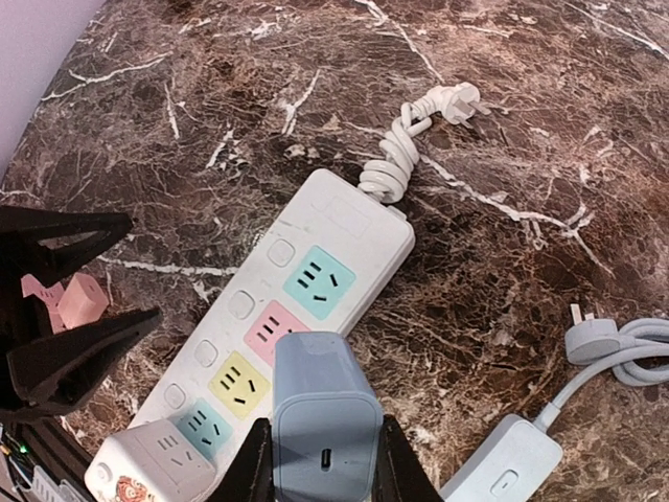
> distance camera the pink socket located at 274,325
8.4 inches
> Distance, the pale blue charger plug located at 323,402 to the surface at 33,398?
5.1 inches
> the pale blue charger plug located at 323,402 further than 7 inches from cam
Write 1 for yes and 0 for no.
0
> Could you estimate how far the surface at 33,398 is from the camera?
4.2 inches
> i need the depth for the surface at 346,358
4.0 inches
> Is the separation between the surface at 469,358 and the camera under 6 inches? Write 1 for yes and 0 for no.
0
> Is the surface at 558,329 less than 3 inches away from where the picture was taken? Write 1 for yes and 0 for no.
0
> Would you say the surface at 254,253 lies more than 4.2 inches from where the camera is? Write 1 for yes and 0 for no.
1
